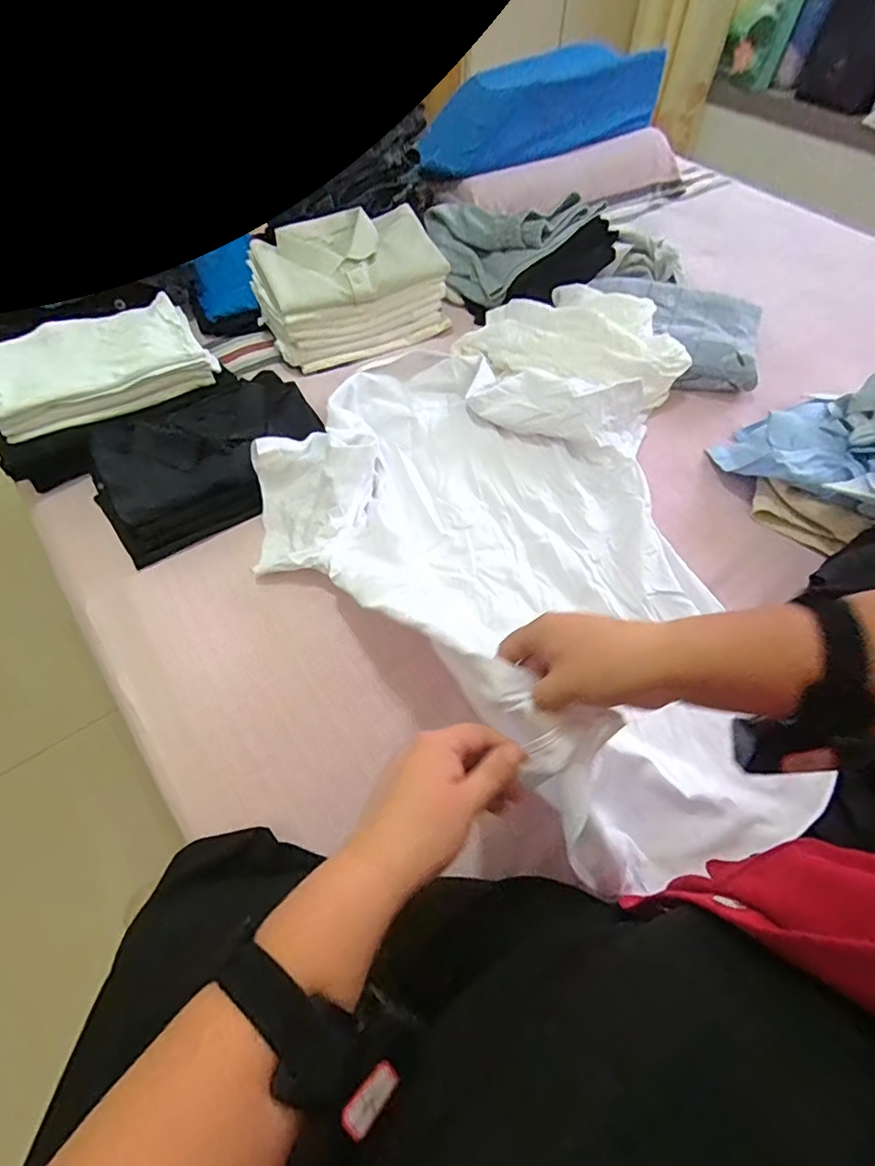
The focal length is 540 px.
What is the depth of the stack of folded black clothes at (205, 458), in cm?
74.7
